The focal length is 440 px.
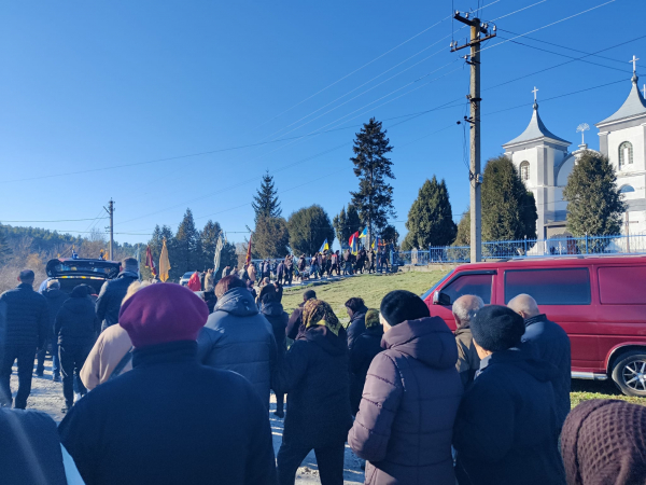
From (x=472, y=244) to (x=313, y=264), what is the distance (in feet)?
55.5

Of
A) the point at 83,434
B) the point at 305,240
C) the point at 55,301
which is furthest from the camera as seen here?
the point at 305,240

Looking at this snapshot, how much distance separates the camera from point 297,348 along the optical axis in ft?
11.1

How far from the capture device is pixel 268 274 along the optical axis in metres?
26.5

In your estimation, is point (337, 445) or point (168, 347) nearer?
point (168, 347)

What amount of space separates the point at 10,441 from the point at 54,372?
8.35 meters

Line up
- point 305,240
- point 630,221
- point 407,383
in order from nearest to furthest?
point 407,383 < point 630,221 < point 305,240

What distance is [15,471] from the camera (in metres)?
1.08

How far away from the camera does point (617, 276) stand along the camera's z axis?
21.1ft

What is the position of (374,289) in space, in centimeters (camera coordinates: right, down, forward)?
(237, 217, 2039)

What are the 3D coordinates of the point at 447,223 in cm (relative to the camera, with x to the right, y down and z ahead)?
(1019, -154, 3606)

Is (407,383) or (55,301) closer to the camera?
(407,383)

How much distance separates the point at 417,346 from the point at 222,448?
121cm

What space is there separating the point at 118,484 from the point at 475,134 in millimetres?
12815

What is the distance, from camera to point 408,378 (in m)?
2.40

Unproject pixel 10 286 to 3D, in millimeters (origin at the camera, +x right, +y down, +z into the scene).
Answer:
(-20535, 2863, 28891)

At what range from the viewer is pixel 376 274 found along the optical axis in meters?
27.5

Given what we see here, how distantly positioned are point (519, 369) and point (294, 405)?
172 cm

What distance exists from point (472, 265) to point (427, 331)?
520cm

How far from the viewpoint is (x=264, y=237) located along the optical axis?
48969 mm

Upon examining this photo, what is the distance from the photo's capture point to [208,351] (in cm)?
338

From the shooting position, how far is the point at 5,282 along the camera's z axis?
95.8 feet

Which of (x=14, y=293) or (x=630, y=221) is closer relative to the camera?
(x=14, y=293)
